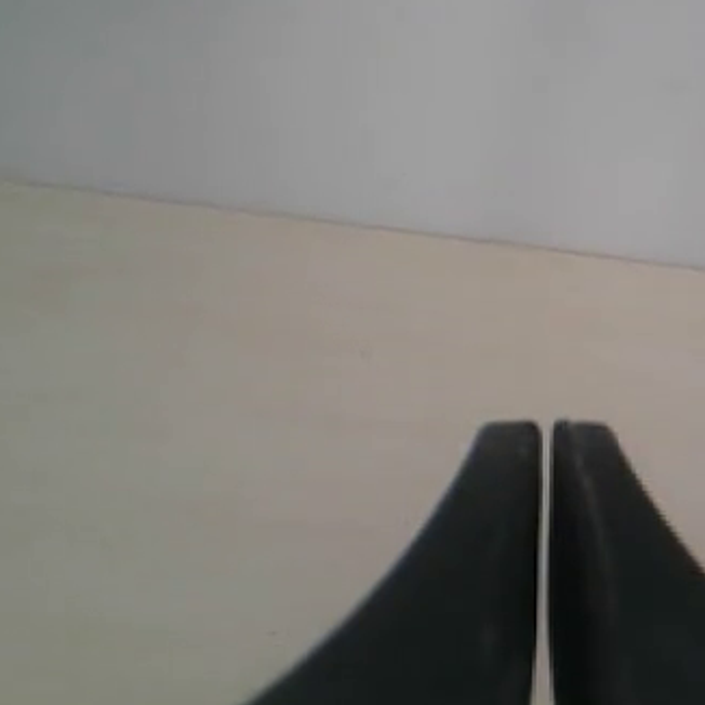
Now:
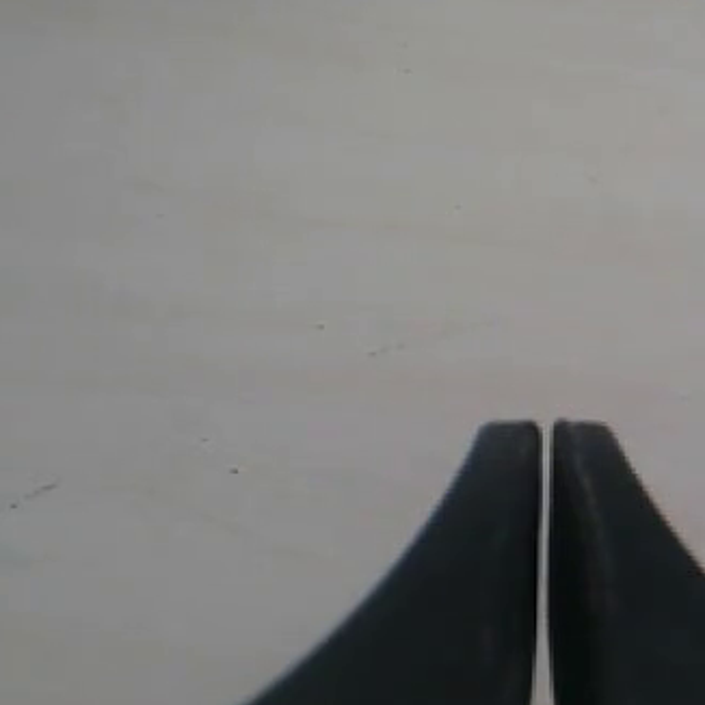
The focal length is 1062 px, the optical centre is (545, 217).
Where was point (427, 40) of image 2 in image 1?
[384, 312]
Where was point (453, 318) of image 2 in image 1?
hidden
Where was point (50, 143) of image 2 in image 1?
[17, 440]
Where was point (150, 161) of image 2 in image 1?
[113, 455]
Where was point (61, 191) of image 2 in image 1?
[25, 492]
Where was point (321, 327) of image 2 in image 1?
[270, 635]
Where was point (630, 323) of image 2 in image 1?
hidden
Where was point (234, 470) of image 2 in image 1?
out of view
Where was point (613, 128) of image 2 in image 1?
[559, 401]
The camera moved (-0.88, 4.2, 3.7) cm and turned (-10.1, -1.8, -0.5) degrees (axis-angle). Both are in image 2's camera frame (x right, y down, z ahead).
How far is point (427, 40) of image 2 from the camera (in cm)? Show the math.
Same point in image 1: (384, 312)
Lens distortion: small
Corrected for the turn = (384, 312) rotated by (10.1, 1.8, 0.5) degrees = (418, 123)
Shift in y = 123 - 40 = 83 px
Pixels from centre = 123 - 217 = -94 px
Depth = (focal length × move down - pixels from centre × move ahead) / shift = (1062 × 4.2 - (-94) × 3.7) / 83 = (4460.4 - (-347.8)) / 83 = 4808.2 / 83 = 57.9 cm
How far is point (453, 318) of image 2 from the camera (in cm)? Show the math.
Same point in image 1: hidden, so can't triangulate
Depth ≈ 39.6 cm
